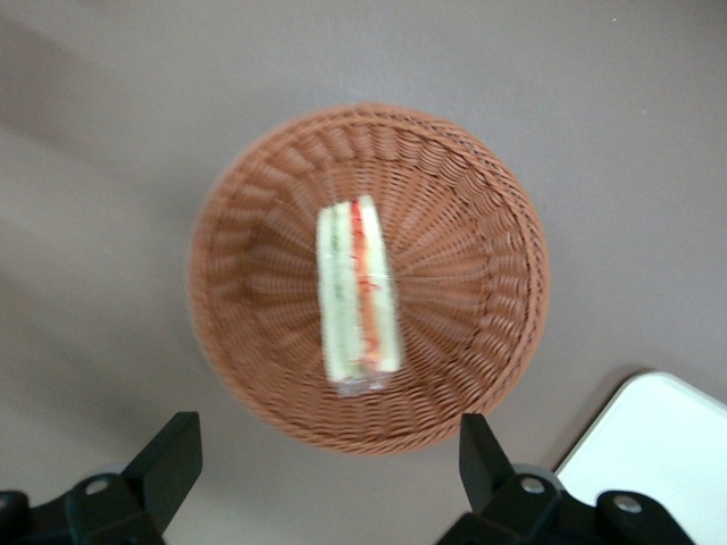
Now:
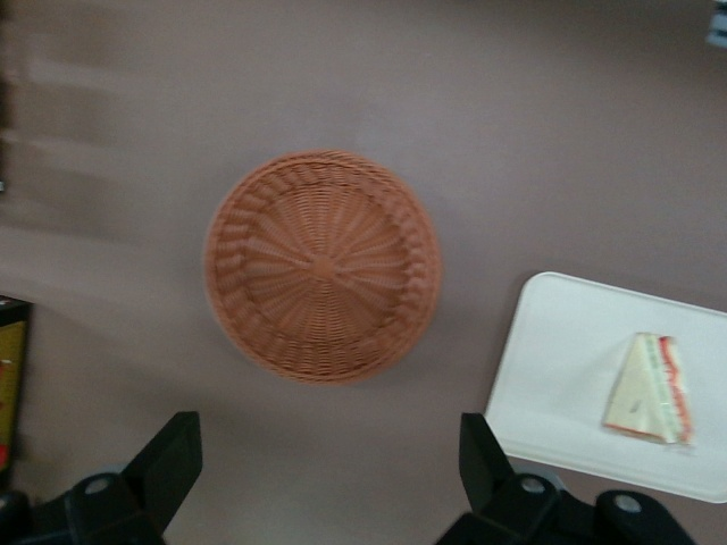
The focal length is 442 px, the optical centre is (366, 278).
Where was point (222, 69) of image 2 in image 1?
out of view
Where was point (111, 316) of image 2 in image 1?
[39, 260]
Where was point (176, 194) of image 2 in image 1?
[180, 113]
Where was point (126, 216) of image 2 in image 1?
[96, 122]
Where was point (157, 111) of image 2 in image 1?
out of view
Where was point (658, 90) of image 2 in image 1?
out of view
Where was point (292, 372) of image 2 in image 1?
[281, 421]
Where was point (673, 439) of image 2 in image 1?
out of view
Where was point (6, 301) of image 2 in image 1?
out of view
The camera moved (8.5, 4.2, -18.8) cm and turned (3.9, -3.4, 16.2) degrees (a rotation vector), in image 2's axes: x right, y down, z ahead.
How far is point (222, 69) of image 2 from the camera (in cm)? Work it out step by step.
In image 1: out of view, so can't triangulate
Depth ~ 56.6 cm
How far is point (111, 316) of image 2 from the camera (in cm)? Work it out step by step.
In image 1: (39, 260)
Lens distortion: small
Without the rotation = (39, 260) rotated by (-3.9, 3.4, -16.2) degrees = (87, 375)
Parallax in y = 375 - 316 = 59 px
Pixels from centre = 375 - 278 = 97 px
Depth = (focal length * move down - pixels from centre * move ahead) / parallax = (442 * 4.2 - 97 * (-18.8)) / 59 = (1856.4 - (-1823.6)) / 59 = 3680 / 59 = 62.4 cm
